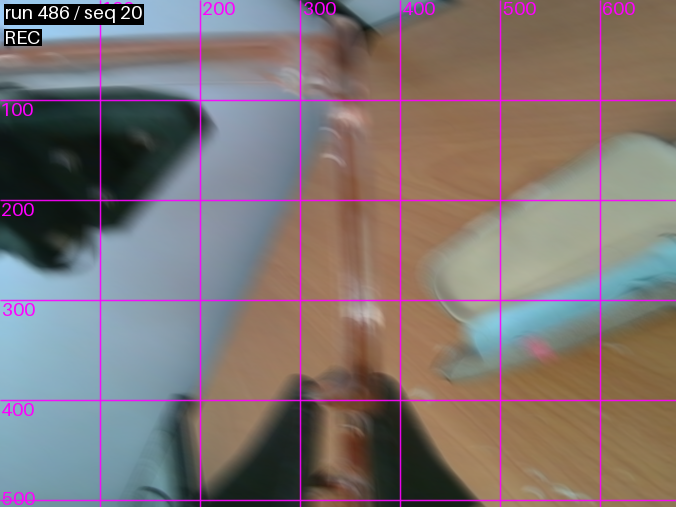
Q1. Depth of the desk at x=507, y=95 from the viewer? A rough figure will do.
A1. 0.35 meters

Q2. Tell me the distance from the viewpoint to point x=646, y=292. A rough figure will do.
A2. 0.17 meters

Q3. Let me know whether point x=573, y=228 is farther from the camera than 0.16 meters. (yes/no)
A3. Yes

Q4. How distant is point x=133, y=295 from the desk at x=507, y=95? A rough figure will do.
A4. 0.62 meters

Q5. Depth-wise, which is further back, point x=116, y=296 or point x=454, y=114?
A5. Point x=116, y=296

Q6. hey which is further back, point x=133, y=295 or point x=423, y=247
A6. Point x=133, y=295

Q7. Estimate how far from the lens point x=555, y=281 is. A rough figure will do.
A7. 0.24 meters

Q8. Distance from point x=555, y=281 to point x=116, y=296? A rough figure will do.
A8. 0.66 meters

